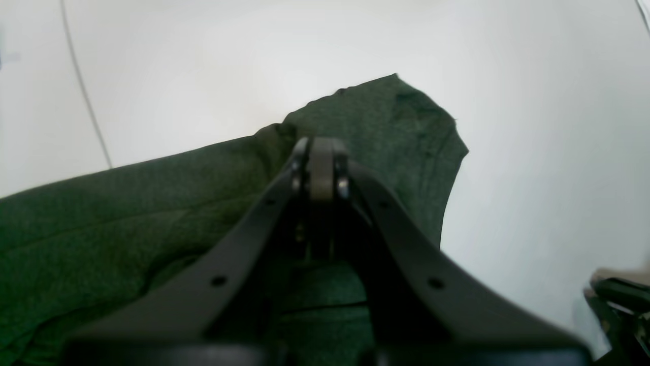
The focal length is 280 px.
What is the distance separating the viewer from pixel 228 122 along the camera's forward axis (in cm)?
18.7

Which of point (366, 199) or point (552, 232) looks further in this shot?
point (552, 232)

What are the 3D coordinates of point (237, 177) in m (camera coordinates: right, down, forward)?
(-0.049, -0.003, 0.153)

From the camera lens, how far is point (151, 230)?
0.145 meters

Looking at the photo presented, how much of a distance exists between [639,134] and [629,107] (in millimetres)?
24

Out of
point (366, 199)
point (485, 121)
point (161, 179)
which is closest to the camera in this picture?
point (366, 199)

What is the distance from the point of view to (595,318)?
22.2 centimetres

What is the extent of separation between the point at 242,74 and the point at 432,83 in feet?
0.447

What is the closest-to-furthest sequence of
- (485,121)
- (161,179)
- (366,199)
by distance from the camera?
(366,199)
(161,179)
(485,121)

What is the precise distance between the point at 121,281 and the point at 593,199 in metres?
0.334

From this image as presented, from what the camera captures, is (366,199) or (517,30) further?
(517,30)

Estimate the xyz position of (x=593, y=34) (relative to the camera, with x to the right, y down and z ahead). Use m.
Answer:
(0.222, -0.123, 0.227)

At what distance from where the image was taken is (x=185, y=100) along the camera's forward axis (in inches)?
7.22

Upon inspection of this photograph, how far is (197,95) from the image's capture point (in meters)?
0.184

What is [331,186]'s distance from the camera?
0.299ft

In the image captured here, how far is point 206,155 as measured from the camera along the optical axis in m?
0.157

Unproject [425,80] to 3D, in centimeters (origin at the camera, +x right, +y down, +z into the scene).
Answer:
(7.3, -7.6, 20.5)

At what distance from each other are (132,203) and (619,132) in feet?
1.182

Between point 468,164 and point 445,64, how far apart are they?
0.253 feet

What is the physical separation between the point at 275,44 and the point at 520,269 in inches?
9.72

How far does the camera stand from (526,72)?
217mm

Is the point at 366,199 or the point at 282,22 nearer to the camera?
the point at 366,199

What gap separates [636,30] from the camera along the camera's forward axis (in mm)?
234
